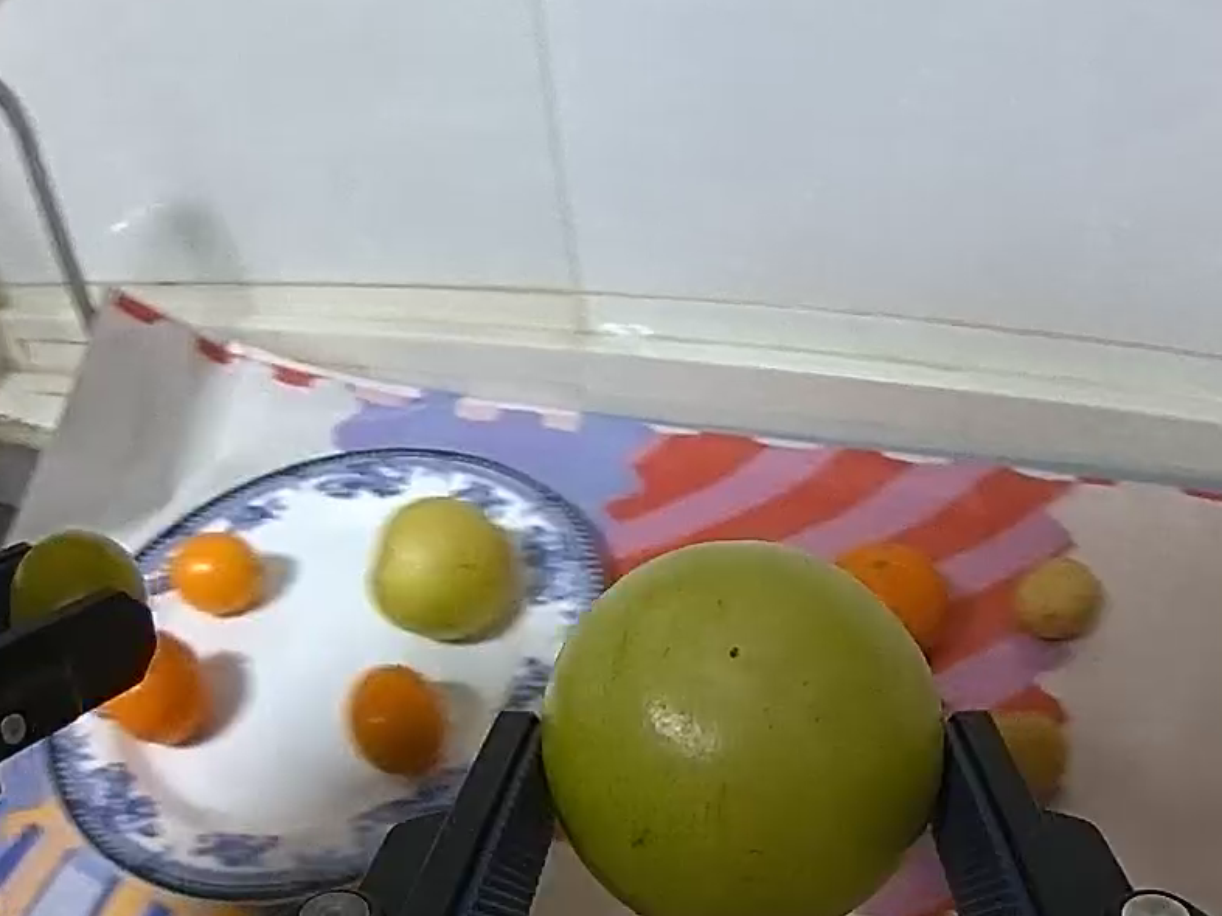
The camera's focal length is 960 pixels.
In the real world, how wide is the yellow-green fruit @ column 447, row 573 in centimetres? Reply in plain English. Just about 5.1 cm.
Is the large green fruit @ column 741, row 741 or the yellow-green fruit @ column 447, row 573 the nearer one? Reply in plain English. The large green fruit is the nearer one.
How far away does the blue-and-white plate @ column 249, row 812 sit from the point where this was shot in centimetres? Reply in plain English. The depth is 26.0 cm.
